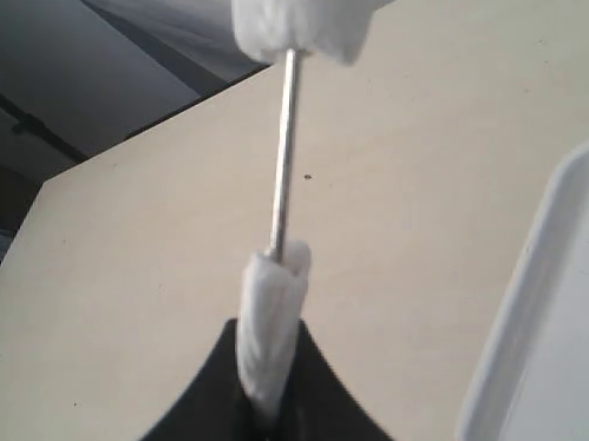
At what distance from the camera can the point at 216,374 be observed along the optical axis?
0.301ft

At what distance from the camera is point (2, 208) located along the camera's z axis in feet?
6.451

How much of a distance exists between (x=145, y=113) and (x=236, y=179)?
96.3 centimetres

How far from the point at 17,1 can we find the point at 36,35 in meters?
0.100

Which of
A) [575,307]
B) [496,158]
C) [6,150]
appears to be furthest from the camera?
[6,150]

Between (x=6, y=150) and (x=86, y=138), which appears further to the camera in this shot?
(x=6, y=150)

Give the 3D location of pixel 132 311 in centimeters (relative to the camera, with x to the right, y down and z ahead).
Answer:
(-16.1, 9.1, 57.5)

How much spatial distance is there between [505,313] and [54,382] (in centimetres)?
49.0

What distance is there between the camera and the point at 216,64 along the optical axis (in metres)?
1.171

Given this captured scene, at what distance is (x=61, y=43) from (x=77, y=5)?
145 mm

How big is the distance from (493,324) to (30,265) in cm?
75.3

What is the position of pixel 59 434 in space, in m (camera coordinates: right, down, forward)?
(-0.220, 0.201, 0.545)

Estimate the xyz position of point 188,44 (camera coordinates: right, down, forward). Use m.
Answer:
(-0.197, -0.327, 1.064)

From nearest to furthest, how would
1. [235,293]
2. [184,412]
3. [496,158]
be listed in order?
[184,412], [496,158], [235,293]

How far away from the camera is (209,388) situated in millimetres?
87

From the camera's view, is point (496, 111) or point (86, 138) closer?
point (496, 111)

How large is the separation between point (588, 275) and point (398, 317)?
106 millimetres

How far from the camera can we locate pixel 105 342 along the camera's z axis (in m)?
0.580

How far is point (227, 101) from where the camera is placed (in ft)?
2.251

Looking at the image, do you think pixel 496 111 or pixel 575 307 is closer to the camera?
pixel 575 307

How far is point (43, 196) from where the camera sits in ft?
3.351

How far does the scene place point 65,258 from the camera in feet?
2.553

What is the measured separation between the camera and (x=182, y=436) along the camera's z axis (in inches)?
2.93
